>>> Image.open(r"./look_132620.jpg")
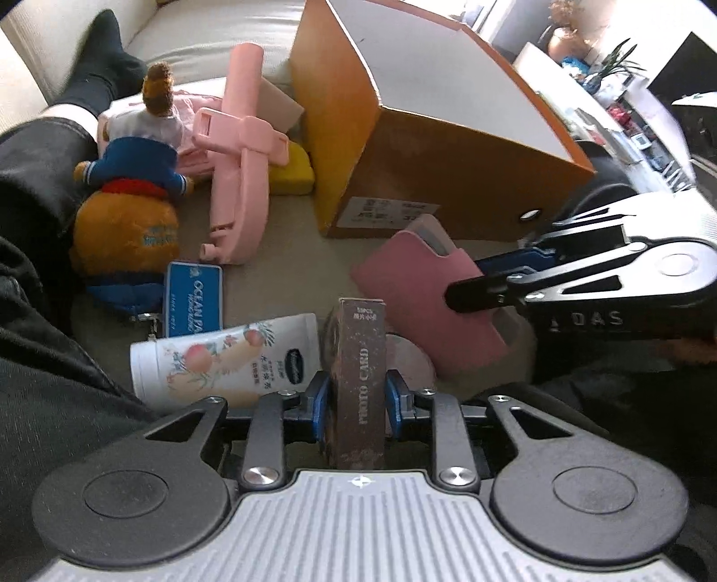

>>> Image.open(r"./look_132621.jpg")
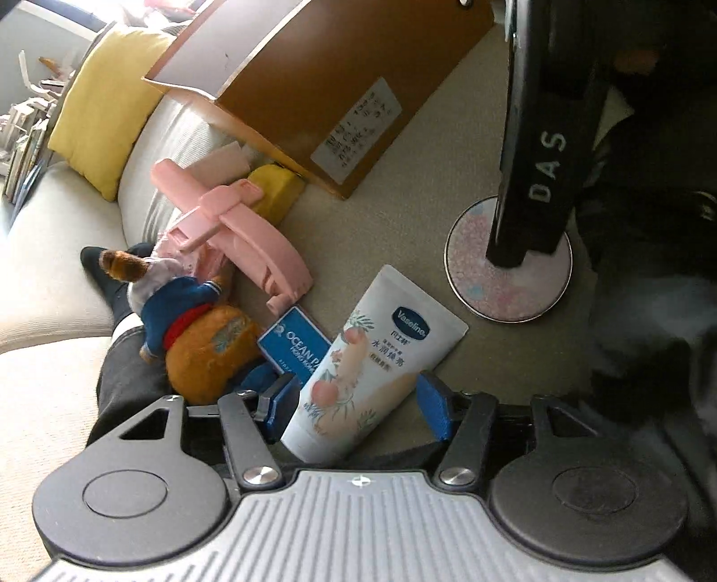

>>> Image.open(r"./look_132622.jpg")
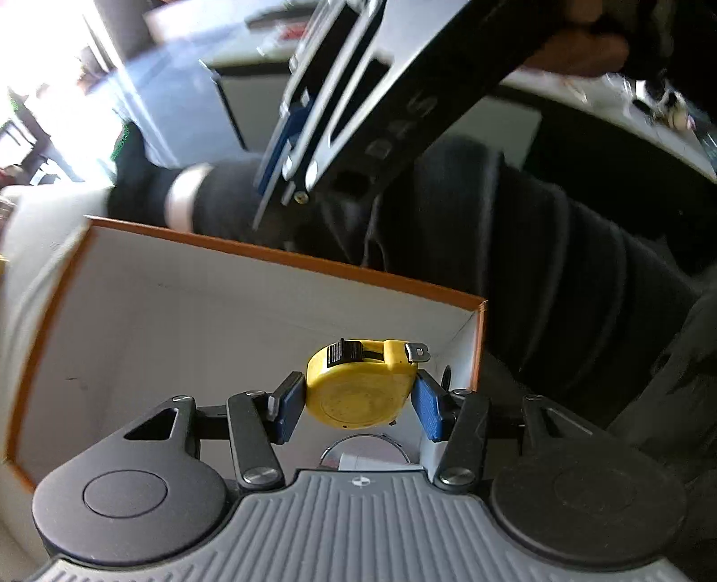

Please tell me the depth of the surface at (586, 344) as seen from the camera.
around 20.0 centimetres
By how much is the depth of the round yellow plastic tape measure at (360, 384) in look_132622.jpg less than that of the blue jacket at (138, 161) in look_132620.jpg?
2.1 centimetres
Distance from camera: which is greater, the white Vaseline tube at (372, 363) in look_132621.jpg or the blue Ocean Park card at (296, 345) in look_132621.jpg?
the blue Ocean Park card
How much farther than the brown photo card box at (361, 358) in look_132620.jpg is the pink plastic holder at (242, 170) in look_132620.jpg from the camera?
around 4.4 centimetres
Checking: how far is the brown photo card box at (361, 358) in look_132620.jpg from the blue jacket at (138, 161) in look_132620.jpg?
around 15.6 centimetres
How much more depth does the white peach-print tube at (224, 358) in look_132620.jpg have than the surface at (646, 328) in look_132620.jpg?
around 7.7 centimetres
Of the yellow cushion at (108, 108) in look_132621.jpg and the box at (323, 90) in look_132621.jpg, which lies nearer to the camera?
the box
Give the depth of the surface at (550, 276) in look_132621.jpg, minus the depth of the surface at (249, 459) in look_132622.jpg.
8.5 centimetres
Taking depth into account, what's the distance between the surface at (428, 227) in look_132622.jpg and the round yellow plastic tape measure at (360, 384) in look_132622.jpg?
around 12.3 centimetres
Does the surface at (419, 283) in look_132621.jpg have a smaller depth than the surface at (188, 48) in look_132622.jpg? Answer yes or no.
yes
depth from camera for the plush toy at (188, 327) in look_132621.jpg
around 18.8 centimetres
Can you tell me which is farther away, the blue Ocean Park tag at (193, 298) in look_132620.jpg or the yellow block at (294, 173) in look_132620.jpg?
the yellow block
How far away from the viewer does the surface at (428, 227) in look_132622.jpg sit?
around 20.5 centimetres
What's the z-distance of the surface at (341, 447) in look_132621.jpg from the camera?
around 16.3 centimetres
